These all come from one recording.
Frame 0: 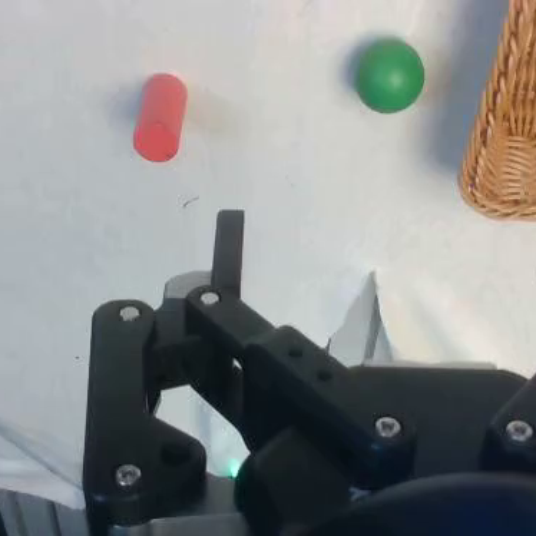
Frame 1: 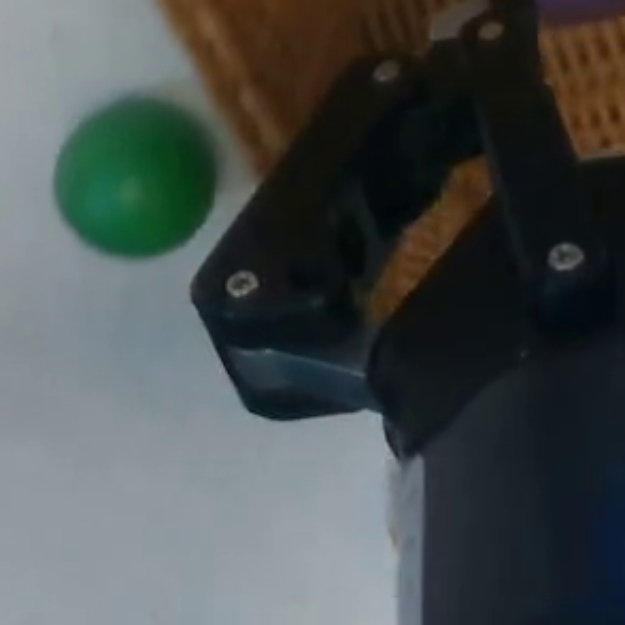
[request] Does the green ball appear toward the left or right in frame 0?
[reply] Right.
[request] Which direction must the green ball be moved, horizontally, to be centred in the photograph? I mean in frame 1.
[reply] Right.
